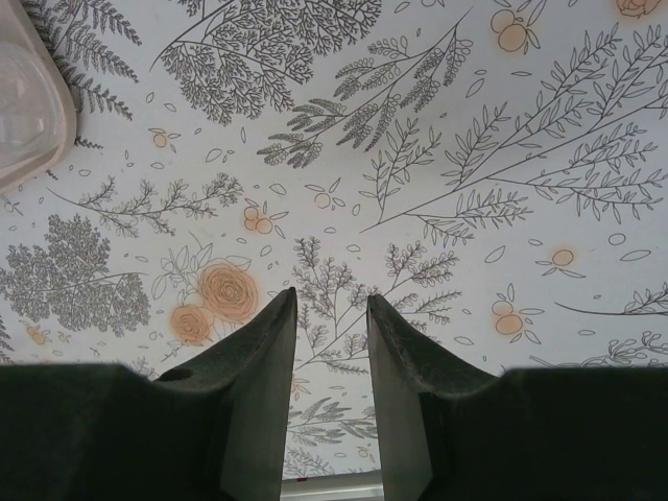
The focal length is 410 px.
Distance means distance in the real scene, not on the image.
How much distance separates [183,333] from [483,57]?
232mm

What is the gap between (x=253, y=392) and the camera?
0.072 meters

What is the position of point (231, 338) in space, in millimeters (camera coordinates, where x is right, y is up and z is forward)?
(-25, -22, 99)

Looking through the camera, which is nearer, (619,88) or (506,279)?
(619,88)

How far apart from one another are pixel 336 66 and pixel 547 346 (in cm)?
17.0

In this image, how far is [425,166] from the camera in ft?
0.617

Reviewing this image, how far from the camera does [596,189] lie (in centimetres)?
17.3

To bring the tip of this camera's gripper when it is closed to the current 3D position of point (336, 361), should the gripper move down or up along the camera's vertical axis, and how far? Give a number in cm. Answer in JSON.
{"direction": "down", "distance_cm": 4.8}

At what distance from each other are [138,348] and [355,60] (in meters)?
0.236

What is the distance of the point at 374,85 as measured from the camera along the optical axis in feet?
0.593

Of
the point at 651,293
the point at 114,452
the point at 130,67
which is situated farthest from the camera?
the point at 130,67

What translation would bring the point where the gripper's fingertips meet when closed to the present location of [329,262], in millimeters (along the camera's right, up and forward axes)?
(-2, 12, 71)

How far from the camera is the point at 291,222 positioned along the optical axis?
0.217m

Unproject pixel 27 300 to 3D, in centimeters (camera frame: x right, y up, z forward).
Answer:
(-22.4, -3.7, 29.6)

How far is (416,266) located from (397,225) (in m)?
0.024

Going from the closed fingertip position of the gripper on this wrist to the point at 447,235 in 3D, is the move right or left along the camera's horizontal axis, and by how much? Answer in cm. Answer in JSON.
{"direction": "right", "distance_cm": 5.5}

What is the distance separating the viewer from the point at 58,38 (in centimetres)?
21.1

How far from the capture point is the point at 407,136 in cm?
18.5

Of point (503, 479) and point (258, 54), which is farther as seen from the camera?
point (258, 54)

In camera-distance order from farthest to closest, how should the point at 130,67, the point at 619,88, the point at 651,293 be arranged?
the point at 130,67
the point at 651,293
the point at 619,88

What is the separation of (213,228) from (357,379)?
12.2 centimetres

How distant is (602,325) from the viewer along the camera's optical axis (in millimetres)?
195

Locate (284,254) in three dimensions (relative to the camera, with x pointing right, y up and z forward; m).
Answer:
(-0.028, -0.003, 0.225)

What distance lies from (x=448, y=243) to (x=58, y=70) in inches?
8.57

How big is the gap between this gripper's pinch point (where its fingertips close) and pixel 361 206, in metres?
0.069

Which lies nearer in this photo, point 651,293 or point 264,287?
point 651,293

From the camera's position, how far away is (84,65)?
21.3 cm
